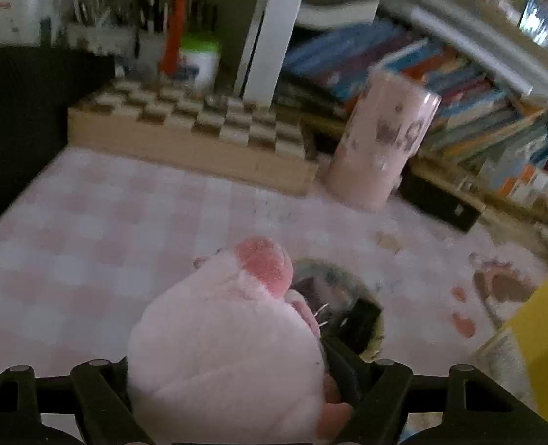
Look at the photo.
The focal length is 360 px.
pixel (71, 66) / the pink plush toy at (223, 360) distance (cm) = 49
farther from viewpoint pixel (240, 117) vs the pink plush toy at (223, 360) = pixel (240, 117)
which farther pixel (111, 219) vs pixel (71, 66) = pixel (71, 66)
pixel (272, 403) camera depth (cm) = 9
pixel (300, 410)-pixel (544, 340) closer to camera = pixel (300, 410)
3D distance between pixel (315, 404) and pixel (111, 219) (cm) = 27
